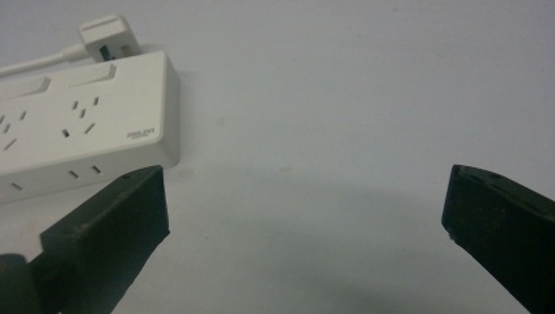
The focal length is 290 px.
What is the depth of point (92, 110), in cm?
17.1
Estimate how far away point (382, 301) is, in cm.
12.2
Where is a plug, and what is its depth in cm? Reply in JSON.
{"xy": [109, 39], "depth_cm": 21.3}
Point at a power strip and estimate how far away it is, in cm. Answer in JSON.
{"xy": [89, 117], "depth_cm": 16.8}
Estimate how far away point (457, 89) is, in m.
0.191
